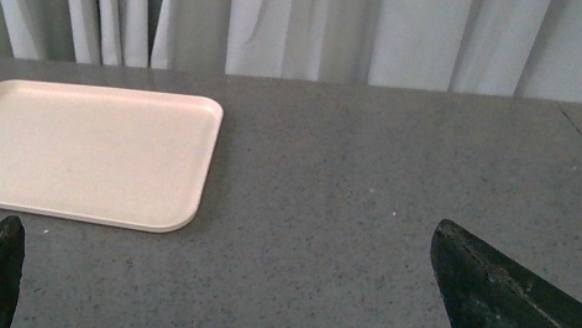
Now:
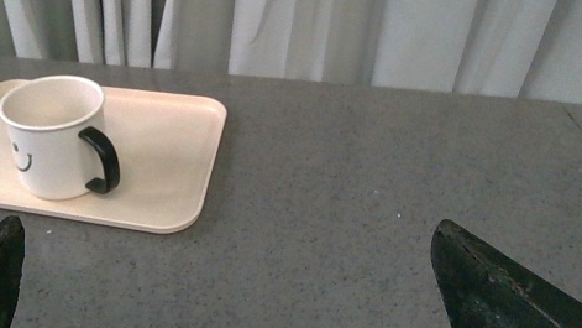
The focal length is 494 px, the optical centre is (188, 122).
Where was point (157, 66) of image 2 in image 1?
[154, 65]
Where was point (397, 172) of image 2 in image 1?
[393, 171]
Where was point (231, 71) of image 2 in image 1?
[228, 70]
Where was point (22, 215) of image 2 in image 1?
[21, 215]
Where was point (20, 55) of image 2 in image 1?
[17, 55]
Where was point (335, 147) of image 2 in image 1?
[331, 146]
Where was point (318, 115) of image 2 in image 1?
[314, 115]
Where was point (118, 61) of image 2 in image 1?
[114, 61]
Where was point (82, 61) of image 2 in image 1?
[79, 61]
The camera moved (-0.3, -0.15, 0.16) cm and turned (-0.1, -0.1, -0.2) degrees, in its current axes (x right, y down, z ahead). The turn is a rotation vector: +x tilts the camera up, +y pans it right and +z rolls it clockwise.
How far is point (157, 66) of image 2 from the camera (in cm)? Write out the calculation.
Match in image 1: (154, 65)
Lens distortion: small
Corrected for the turn = (154, 65) rotated by (0.1, 0.1, 0.2) degrees = (155, 64)
Parallax in x = 155 - 157 = -2 px, too small to triangulate
Depth ≈ 70.8 cm
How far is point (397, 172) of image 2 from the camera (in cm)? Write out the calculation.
Match in image 1: (393, 171)
Lens distortion: small
Corrected for the turn = (393, 171) rotated by (0.1, 0.1, 0.2) degrees = (394, 171)
Parallax in x = 394 - 397 = -3 px, too small to triangulate
Depth ≈ 50.0 cm
